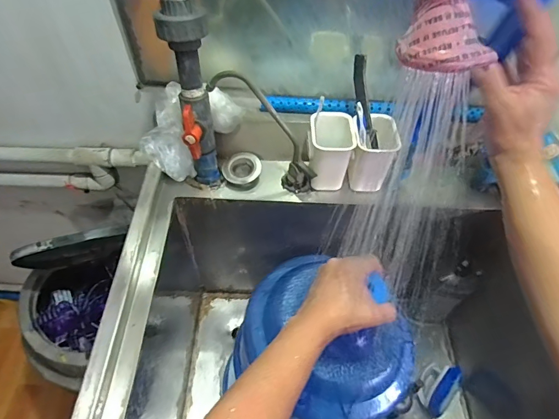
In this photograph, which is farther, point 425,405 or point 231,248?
point 231,248

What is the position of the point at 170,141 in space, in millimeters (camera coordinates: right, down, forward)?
(-191, -120, 683)

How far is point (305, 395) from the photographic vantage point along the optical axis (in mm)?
497

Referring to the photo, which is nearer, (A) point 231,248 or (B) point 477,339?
(B) point 477,339

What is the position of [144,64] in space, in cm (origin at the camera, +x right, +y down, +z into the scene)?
(-24.1, -26.1, 69.7)

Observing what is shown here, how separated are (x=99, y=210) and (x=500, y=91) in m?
0.996

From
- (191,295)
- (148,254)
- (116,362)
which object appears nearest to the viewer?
(116,362)

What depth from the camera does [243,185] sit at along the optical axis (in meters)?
0.716

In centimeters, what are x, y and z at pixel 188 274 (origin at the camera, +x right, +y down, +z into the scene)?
(-21.1, 15.1, 90.6)

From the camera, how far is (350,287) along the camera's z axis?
437 mm

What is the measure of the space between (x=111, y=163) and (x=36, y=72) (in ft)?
0.717

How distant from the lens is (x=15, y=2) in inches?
24.14

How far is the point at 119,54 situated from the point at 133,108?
11.8 centimetres

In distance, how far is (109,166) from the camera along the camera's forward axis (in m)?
0.868

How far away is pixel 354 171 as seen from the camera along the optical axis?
70.0 centimetres

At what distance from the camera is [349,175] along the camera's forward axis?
2.310 feet

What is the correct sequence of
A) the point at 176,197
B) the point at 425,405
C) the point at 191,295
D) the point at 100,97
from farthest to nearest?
the point at 191,295 > the point at 425,405 > the point at 100,97 > the point at 176,197

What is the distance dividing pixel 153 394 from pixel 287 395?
61.8 cm

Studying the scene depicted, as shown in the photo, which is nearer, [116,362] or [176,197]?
[116,362]

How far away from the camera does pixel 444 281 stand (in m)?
0.828

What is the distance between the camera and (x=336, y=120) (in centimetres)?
66.6

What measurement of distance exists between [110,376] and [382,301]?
0.353 m

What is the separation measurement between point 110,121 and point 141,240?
0.347 meters
